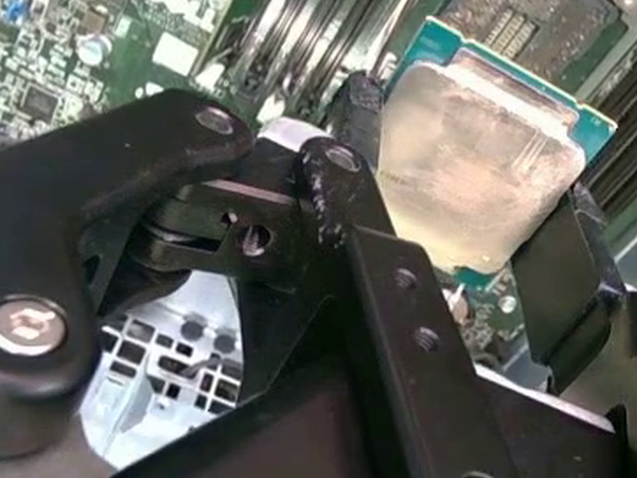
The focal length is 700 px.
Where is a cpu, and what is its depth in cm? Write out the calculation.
Pixel: (475, 167)
Opposite edges: (381, 108), (552, 210)
Size in the image = sqrt((552 - 381)**2 + (210 - 108)**2) = 199 px
Physical size ~ 4.2 cm
Distance = focal length * physical size / size in the image = 700 * 4.2 / 199 = 14.8 cm
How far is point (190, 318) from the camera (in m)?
0.338
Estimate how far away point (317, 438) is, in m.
0.068
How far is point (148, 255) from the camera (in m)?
0.097
